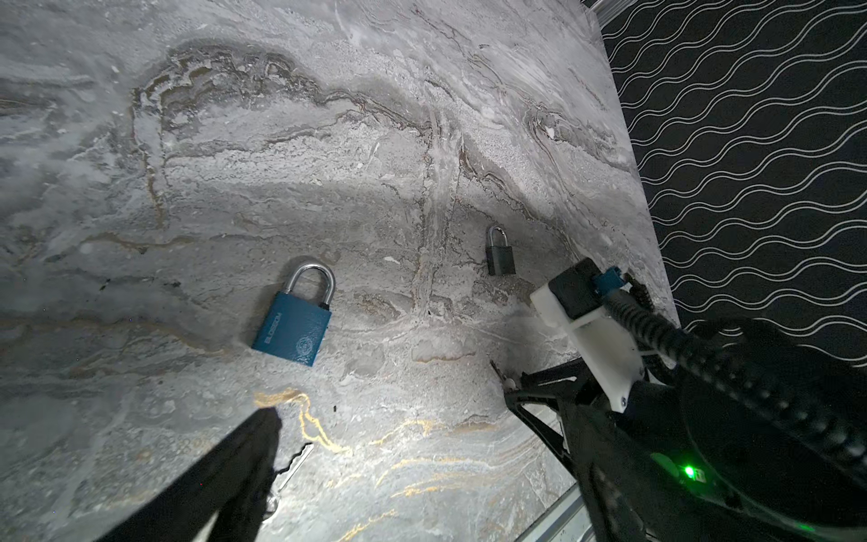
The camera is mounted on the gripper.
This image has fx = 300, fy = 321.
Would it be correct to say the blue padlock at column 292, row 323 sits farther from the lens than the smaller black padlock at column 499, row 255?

No

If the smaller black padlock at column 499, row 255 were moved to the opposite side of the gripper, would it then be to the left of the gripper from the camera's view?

Yes

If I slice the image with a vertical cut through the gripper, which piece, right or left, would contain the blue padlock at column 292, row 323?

Left

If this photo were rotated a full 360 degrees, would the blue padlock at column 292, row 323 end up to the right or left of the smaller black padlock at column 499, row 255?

Left

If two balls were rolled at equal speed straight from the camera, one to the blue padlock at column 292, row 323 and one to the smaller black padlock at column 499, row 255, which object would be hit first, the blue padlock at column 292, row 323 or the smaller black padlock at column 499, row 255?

The blue padlock

